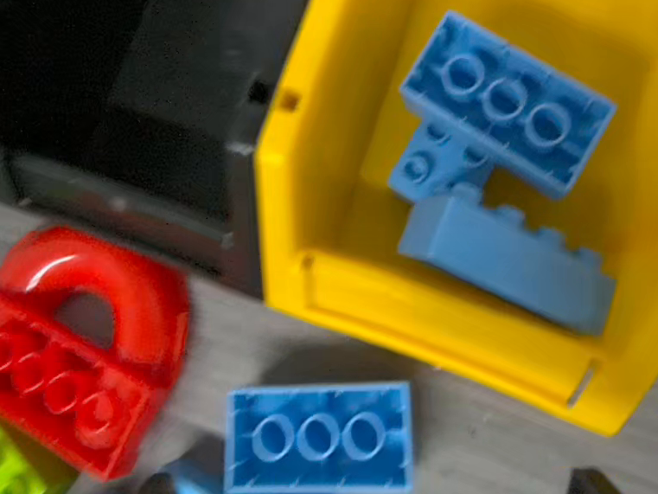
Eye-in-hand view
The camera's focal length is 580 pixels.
<question>The blue brick seen at (x=312, y=437) is fixed in place; which horizontal direction should the blue lego seen at (x=508, y=105) be shifted to reach it?
Options: left | right</question>
<answer>left</answer>
<question>The blue lego seen at (x=508, y=105) remains still. In the picture, must the blue brick seen at (x=312, y=437) travel down or up to get to it?
Options: down | up</question>
<answer>up</answer>
<question>Would the blue lego seen at (x=508, y=105) turn out narrow enough for fingers spreading to 7 cm?
Options: Yes | No</question>
<answer>Yes</answer>
